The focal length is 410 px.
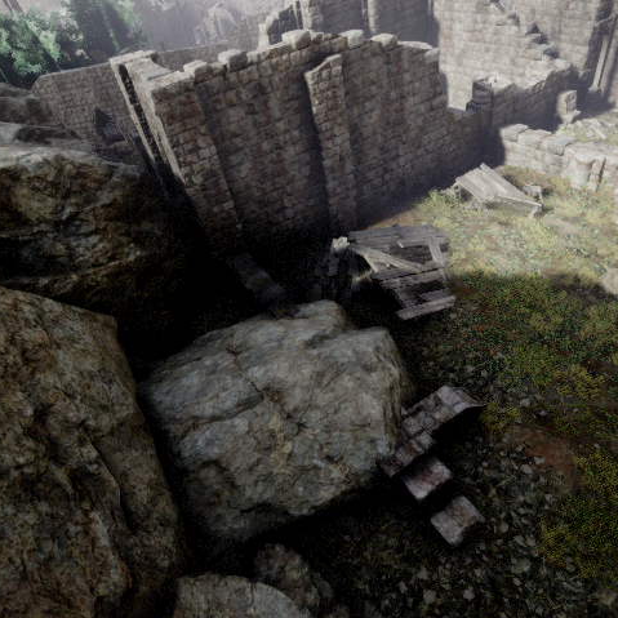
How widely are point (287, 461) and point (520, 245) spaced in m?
11.2

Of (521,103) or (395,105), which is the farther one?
(521,103)

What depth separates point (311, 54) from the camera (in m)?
13.0

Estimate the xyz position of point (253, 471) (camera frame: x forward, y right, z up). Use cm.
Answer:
(908, -116, -340)

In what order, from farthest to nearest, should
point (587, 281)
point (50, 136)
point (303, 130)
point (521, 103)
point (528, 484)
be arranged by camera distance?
point (521, 103), point (50, 136), point (303, 130), point (587, 281), point (528, 484)

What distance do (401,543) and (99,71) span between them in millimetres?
35425

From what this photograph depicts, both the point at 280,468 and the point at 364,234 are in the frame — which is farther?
the point at 364,234

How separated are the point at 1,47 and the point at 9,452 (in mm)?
41326

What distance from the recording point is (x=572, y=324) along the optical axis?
11390 mm

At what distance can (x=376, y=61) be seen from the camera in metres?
14.3

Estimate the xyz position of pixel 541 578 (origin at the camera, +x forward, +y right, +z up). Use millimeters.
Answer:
(7495, 4074, -4668)

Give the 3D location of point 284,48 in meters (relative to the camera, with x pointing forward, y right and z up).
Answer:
(12.50, -0.76, 8.29)

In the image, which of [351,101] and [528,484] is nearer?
[528,484]

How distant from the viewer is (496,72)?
18410 mm

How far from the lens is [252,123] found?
13.3 meters

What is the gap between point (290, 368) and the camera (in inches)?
392

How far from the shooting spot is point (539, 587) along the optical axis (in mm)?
7394

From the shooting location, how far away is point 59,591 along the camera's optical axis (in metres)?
5.94

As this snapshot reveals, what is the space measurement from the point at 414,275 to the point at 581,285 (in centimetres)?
492

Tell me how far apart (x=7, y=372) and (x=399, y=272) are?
10425 mm

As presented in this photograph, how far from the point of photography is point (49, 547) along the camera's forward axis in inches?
245

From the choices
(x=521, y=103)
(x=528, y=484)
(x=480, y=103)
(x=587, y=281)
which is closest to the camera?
(x=528, y=484)

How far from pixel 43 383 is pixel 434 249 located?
40.2 ft
